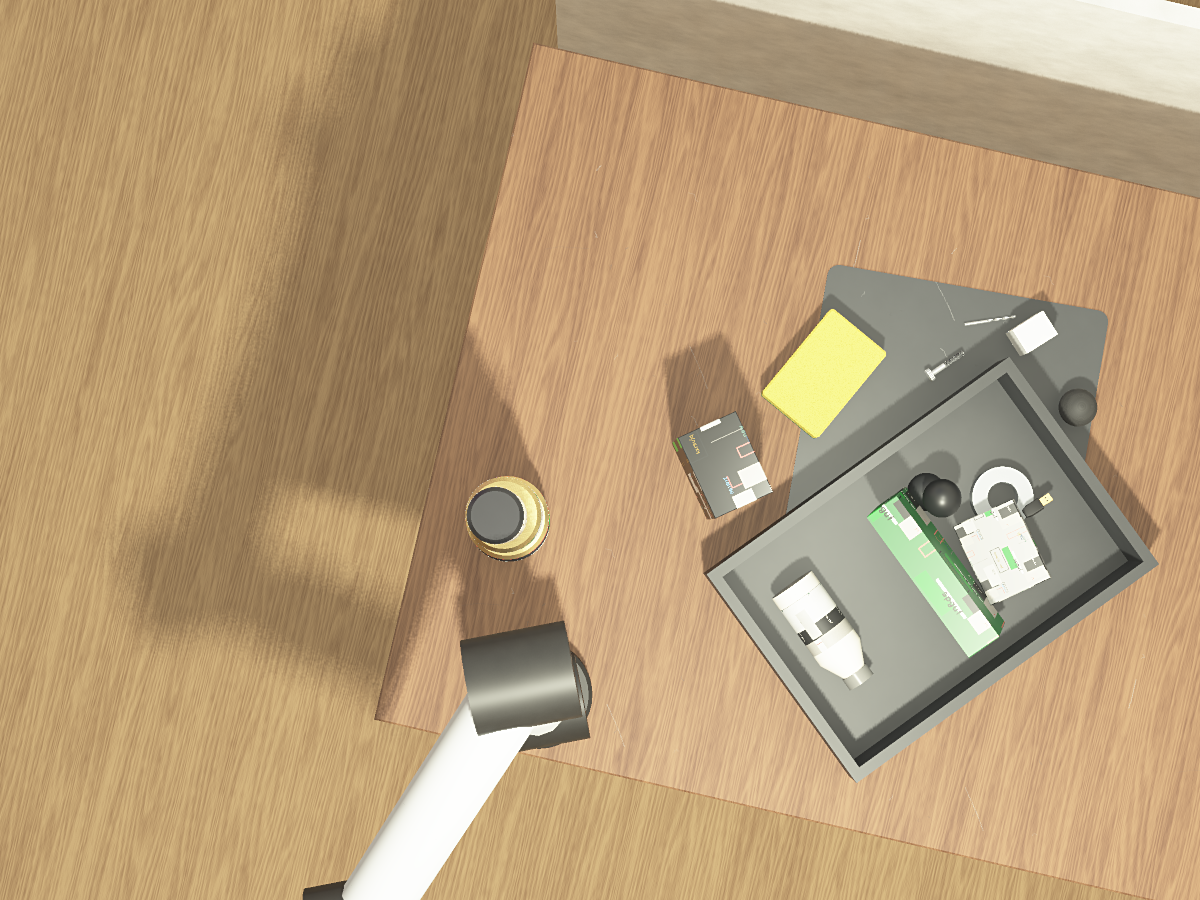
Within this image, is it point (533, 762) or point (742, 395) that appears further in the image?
point (533, 762)

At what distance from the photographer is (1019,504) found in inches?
100.76

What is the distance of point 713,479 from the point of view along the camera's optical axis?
2420mm

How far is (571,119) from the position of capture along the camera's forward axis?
2593mm

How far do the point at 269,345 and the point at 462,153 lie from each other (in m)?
0.38

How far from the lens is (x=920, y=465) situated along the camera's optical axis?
2.58 metres

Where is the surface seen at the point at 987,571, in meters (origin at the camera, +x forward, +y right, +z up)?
(2.527, 0.397, -0.125)

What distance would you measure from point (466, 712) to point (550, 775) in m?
1.29

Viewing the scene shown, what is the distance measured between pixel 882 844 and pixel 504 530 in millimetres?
1319

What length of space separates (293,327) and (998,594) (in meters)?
1.26

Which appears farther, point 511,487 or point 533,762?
point 533,762

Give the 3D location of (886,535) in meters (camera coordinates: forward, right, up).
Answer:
(2.471, 0.287, -0.086)

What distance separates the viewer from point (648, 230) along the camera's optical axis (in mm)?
2589

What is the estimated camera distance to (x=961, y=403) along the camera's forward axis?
8.232 ft

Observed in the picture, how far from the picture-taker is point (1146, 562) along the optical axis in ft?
8.22

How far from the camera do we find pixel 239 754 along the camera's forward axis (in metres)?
3.40

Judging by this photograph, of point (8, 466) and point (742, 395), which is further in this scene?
point (8, 466)
